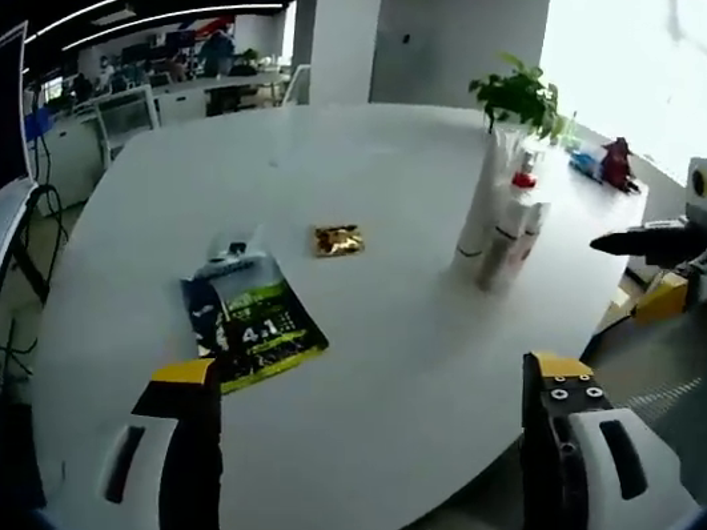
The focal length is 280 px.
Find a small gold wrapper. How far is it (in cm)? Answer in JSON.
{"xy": [337, 239], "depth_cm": 36.7}
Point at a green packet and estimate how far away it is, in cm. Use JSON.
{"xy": [250, 314], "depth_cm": 25.2}
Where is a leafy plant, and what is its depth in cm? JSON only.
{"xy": [521, 96], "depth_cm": 83.8}
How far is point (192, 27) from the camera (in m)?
2.964
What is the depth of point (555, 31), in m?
1.620
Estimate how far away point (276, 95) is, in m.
3.202
